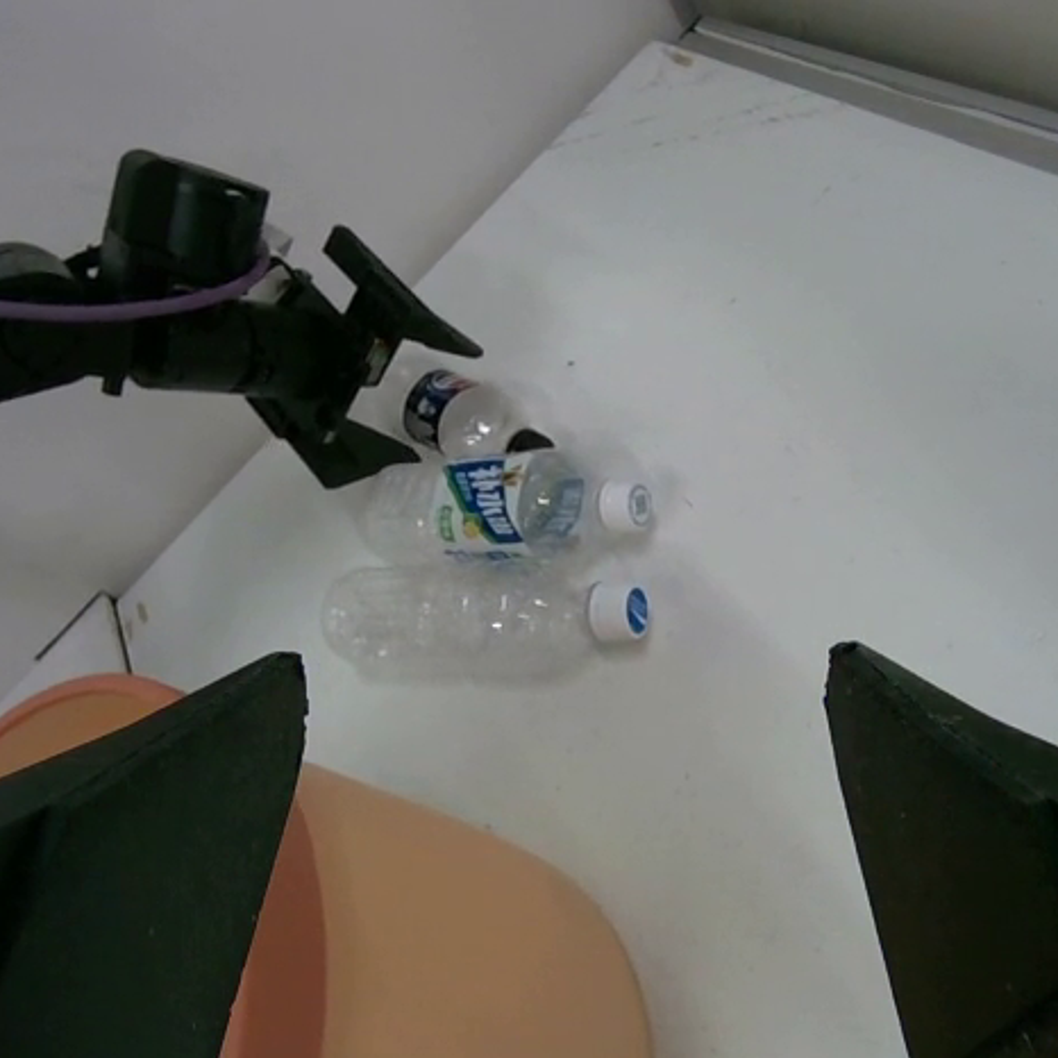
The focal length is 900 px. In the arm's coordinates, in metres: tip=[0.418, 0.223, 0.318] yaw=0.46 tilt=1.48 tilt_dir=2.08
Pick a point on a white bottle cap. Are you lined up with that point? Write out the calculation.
White bottle cap: pixel (616, 602)
Going straight down, the gripper lands at: (924, 945)
Offset right in the image ≈ -0.114 m
Offset up in the image ≈ 0.171 m
Image right, in the arm's axes = (cos(yaw), sin(yaw)) = (cos(0.46), sin(0.46)) = (0.896, 0.444)
Image up, in the arm's axes = (-sin(yaw), cos(yaw)) = (-0.444, 0.896)
Move = offset right × image right + offset up × image up = -0.114 × (0.896, 0.444) + 0.171 × (-0.444, 0.896) = (-0.178, 0.103) m
Target = tip + move = (0.418, 0.223) + (-0.178, 0.103) = (0.240, 0.326) m
Distance to move = √((-0.178)² + 0.103²) = 0.206 m
Lined up (within 0.02 m)? 0.206 ≥ 0.02, so no
